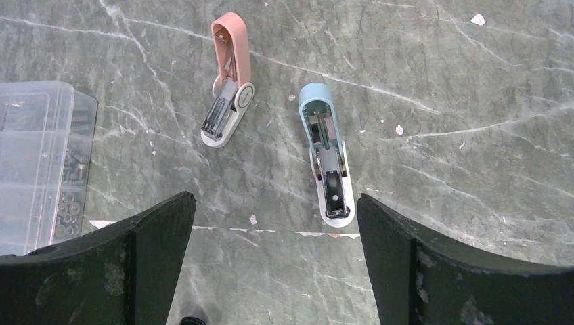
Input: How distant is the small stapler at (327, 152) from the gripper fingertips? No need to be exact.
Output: 83 mm
